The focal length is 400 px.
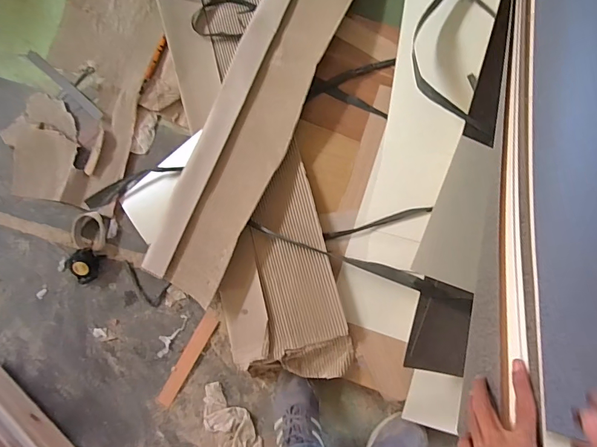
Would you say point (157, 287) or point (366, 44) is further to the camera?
point (157, 287)

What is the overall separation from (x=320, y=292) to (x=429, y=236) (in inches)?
9.47

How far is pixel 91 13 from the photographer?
0.935 m

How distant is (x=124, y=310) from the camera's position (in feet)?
3.066

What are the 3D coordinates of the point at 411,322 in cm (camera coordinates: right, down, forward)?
(21.1, 18.4, 73.7)

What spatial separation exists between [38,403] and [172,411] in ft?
1.040

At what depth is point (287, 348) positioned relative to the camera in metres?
0.809

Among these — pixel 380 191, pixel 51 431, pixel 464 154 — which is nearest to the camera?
pixel 464 154

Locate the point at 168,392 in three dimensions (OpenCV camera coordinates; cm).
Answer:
(-30.1, 39.2, 91.7)

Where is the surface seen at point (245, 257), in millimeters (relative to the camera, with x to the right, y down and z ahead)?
(-110, 70, 827)

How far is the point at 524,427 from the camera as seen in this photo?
0.392 meters

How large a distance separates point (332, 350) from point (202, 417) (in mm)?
358

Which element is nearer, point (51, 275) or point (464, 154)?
point (464, 154)

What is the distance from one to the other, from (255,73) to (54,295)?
70.5 centimetres

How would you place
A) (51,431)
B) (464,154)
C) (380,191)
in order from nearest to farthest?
(464,154) < (380,191) < (51,431)

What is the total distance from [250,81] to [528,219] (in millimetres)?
629

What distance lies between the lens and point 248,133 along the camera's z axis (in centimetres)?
85.2

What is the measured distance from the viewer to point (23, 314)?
960 millimetres

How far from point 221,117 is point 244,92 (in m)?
0.072

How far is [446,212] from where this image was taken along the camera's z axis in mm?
732

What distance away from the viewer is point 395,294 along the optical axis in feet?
2.487

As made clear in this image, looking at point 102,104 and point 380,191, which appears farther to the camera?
point 102,104

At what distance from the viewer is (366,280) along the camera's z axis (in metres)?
0.790
